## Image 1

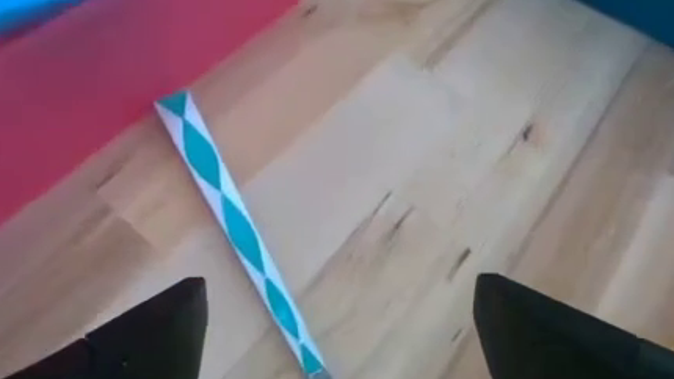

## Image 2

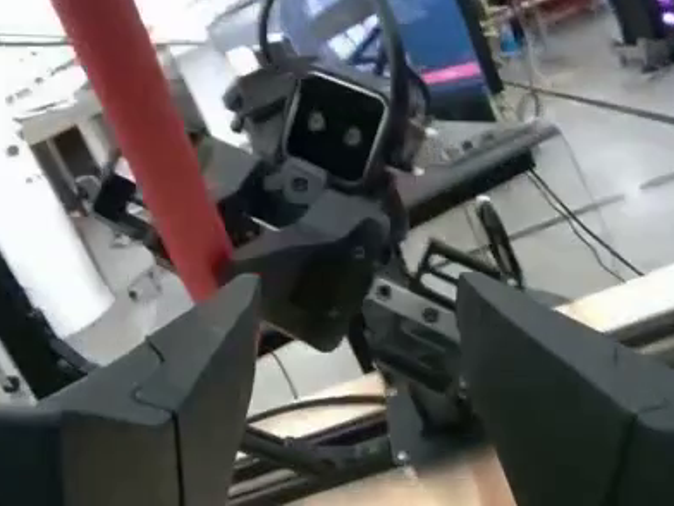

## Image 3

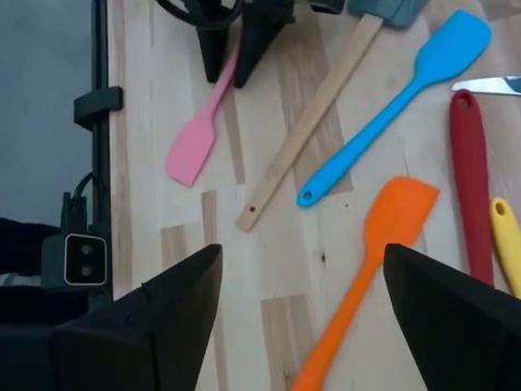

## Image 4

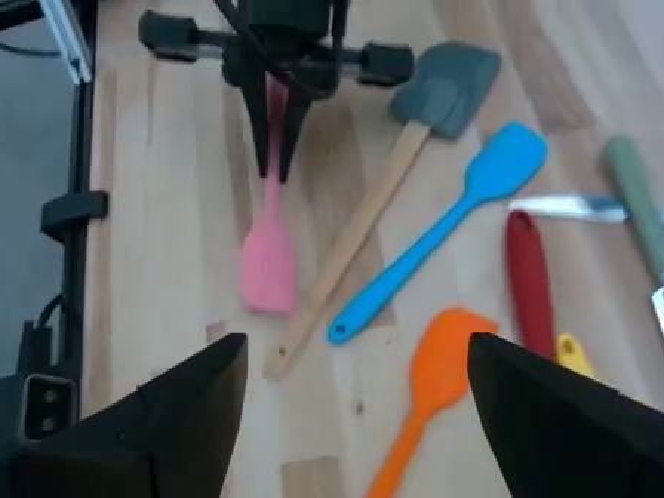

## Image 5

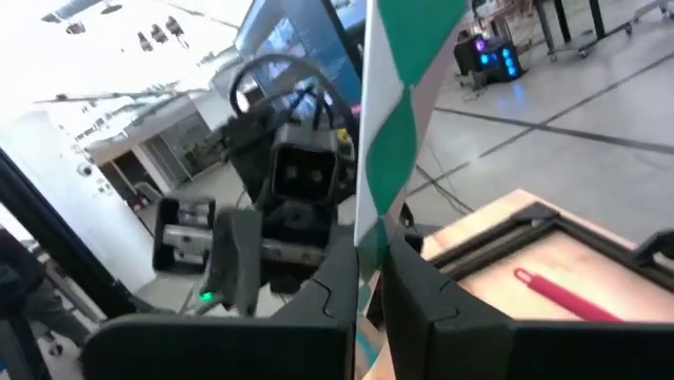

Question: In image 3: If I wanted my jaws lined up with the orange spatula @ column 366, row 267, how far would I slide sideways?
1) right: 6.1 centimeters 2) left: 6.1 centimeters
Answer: 1)

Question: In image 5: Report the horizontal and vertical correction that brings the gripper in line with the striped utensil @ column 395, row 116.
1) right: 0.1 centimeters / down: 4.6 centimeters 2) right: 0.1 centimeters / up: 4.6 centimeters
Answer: 2)

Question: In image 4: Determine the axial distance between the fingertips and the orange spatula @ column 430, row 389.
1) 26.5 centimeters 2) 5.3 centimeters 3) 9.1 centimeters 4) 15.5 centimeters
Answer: 4)

